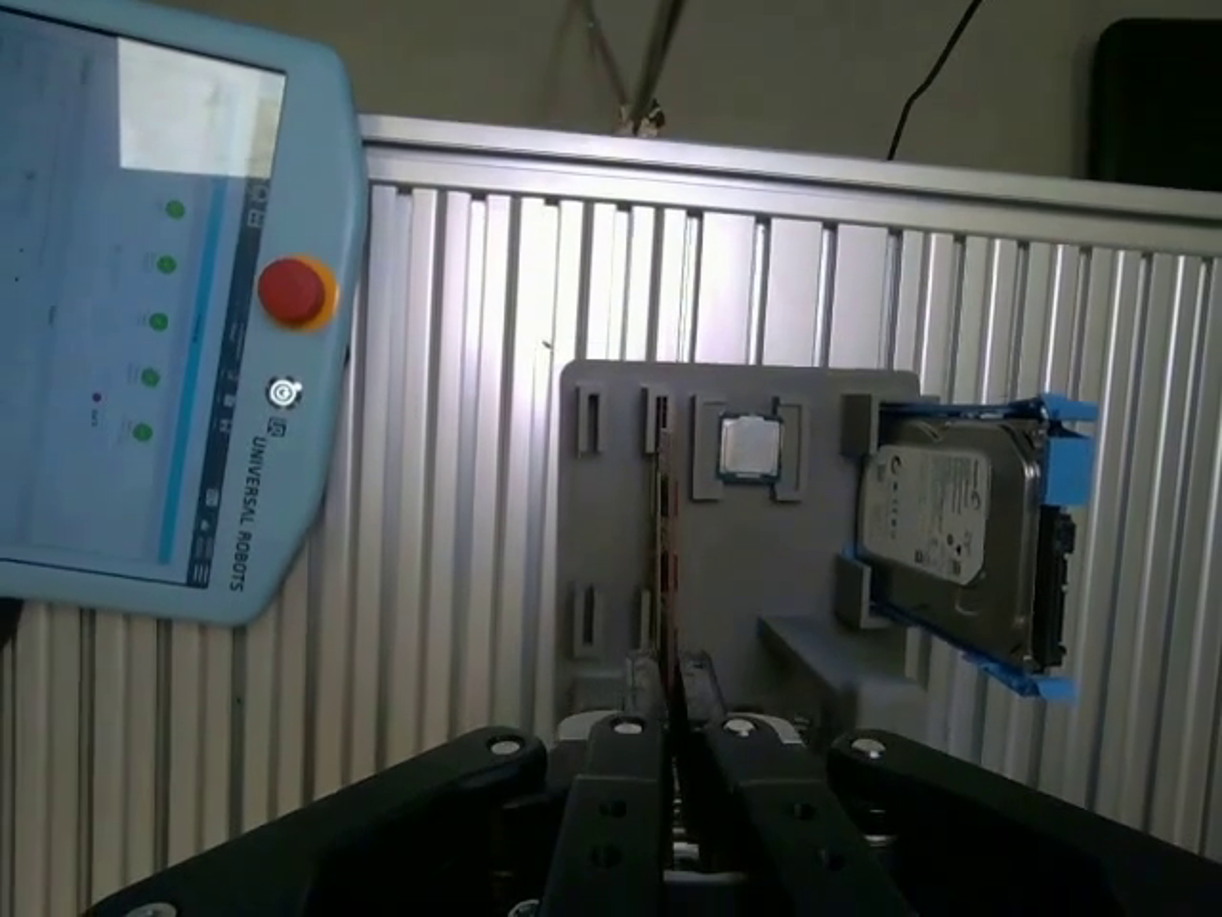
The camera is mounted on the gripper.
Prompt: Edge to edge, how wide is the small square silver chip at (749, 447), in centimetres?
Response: 3.3 cm

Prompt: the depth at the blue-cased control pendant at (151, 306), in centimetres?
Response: 37.0 cm

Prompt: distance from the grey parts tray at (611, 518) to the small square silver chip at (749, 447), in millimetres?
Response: 85 mm

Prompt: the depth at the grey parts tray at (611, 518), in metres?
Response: 0.422 m

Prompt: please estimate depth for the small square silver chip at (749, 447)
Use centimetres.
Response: 41.5 cm

